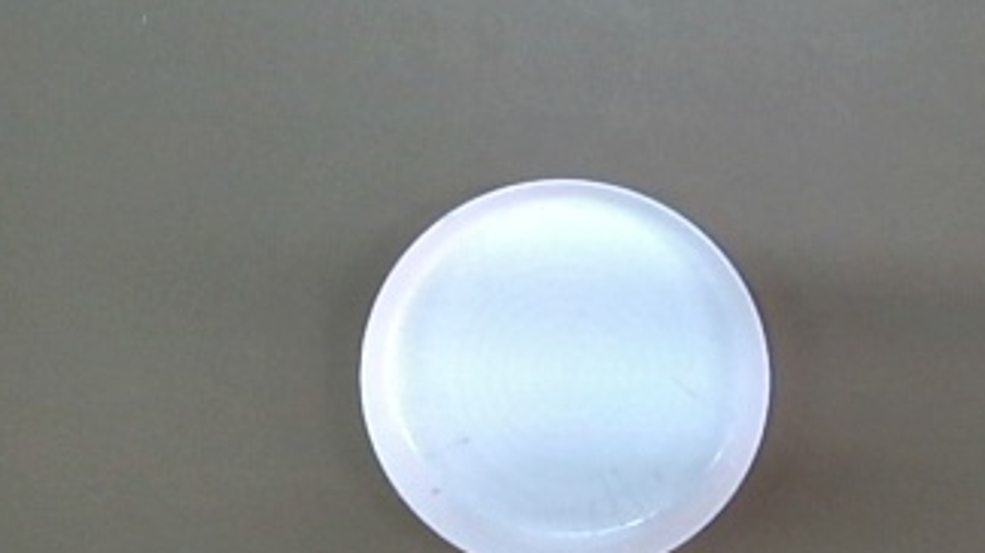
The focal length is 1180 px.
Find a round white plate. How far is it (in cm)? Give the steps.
Location: (563, 375)
Opposite edges: (363, 378), (767, 378)
Apparent size = 767 − 363 = 404 px
Real size ≈ 18.4 cm
Distance from the camera = focal length × real size / apparent size = 1180 × 18.4 / 404 = 53.7 cm
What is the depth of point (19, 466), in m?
0.560
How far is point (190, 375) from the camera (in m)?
0.554
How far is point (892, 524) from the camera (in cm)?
56.3
